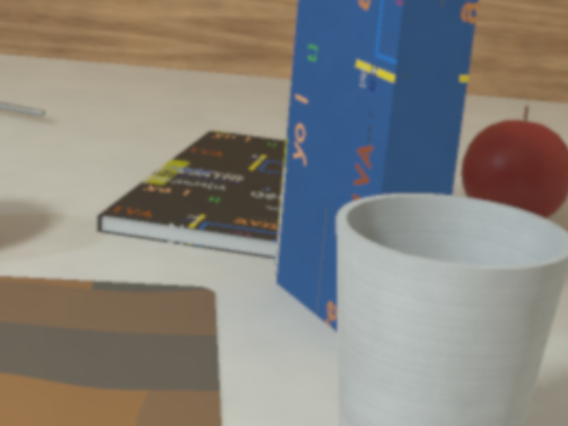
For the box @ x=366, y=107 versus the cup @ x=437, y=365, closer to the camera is the cup.
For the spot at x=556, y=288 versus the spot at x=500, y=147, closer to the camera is the spot at x=556, y=288.
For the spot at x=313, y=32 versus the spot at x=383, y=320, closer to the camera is the spot at x=383, y=320.
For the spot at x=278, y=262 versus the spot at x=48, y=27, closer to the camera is the spot at x=278, y=262.
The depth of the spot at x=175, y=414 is 49.5 cm.
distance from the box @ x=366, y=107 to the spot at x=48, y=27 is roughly 68.1 cm
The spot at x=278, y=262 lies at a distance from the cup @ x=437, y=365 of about 27.4 cm.
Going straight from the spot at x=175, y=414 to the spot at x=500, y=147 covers 33.8 cm.
